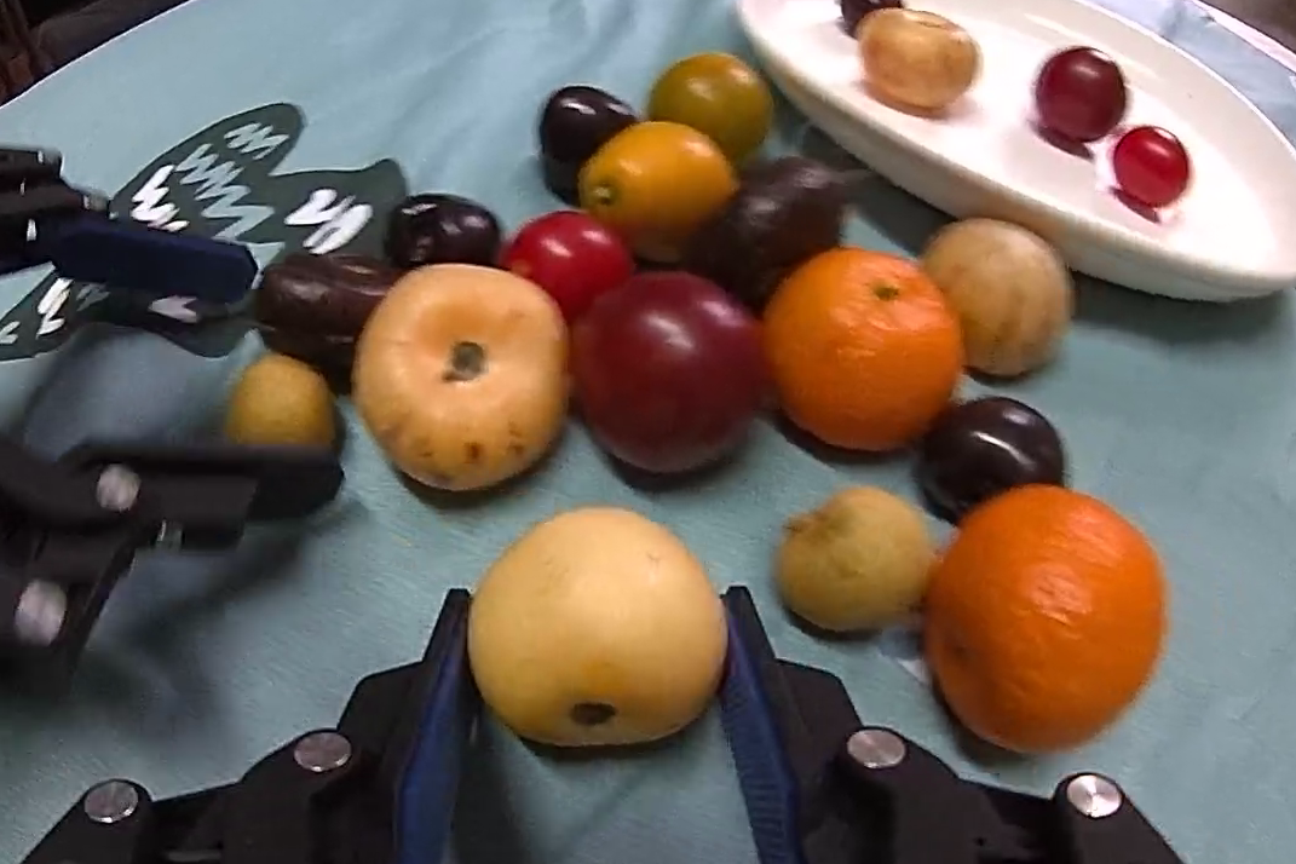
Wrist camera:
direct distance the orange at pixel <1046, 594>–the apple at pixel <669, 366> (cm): 8
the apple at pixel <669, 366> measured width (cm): 4
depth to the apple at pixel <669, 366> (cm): 14
